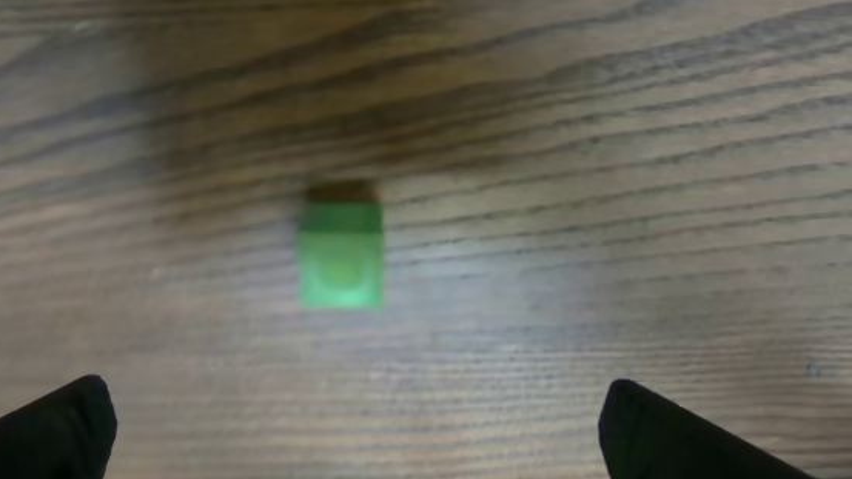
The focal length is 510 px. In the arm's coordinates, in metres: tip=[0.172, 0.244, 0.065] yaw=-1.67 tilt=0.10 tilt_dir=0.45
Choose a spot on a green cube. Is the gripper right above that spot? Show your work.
Green cube: pixel (341, 256)
Spot straight below the gripper: (370, 270)
Offset right in the image ≈ -0.008 m
Offset up in the image ≈ 0.004 m
Image right, in the arm's axes = (cos(yaw), sin(yaw)) = (cos(-1.67), sin(-1.67)) = (-0.099, -0.995)
Image up, in the arm's axes = (-sin(yaw), cos(yaw)) = (0.995, -0.099)
Move = offset right × image right + offset up × image up = -0.008 × (-0.099, -0.995) + 0.004 × (0.995, -0.099) = (0.005, 0.008) m
Target = tip + move = (0.172, 0.244) + (0.005, 0.008) = (0.177, 0.252) m
Length of the move = √(0.005² + 0.008²) = 0.009 m
Lined up (within 0.02 m)? 0.009 < 0.02, so yes
